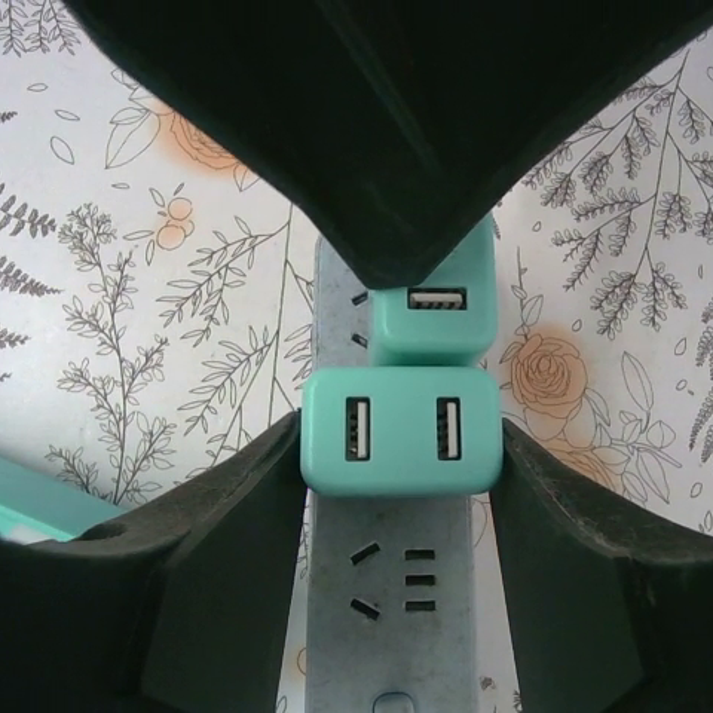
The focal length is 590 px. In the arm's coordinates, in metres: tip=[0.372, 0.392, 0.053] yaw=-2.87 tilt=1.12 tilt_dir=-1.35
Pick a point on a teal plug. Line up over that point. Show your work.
Teal plug: pixel (401, 428)
Where the gripper would land: (397, 429)
Offset right in the image ≈ -0.002 m
Offset up in the image ≈ -0.005 m
Image right, in the arm's axes = (cos(yaw), sin(yaw)) = (cos(-2.87), sin(-2.87)) = (-0.963, -0.268)
Image up, in the arm's axes = (-sin(yaw), cos(yaw)) = (0.268, -0.963)
Move = offset right × image right + offset up × image up = -0.002 × (-0.963, -0.268) + (-0.005) × (0.268, -0.963) = (0.001, 0.005) m
New position = tip + move = (0.372, 0.392) + (0.001, 0.005) = (0.373, 0.397) m
Length of the move = √(0.001² + 0.005²) = 0.005 m
Lined up before moving (within 0.02 m)? 0.005 < 0.02, so yes
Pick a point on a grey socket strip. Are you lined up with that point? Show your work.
Grey socket strip: pixel (401, 594)
Where the gripper would land: (397, 429)
Offset right in the image ≈ 0.002 m
Offset up in the image ≈ -0.042 m
Image right, in the arm's axes = (cos(yaw), sin(yaw)) = (cos(-2.87), sin(-2.87)) = (-0.963, -0.268)
Image up, in the arm's axes = (-sin(yaw), cos(yaw)) = (0.268, -0.963)
Move = offset right × image right + offset up × image up = 0.002 × (-0.963, -0.268) + (-0.042) × (0.268, -0.963) = (-0.013, 0.040) m
New position = tip + move = (0.372, 0.392) + (-0.013, 0.040) = (0.359, 0.432) m
Length of the move = √((-0.013)² + 0.040²) = 0.042 m
Lined up (within 0.02 m)? 0.042 ≥ 0.02, so no
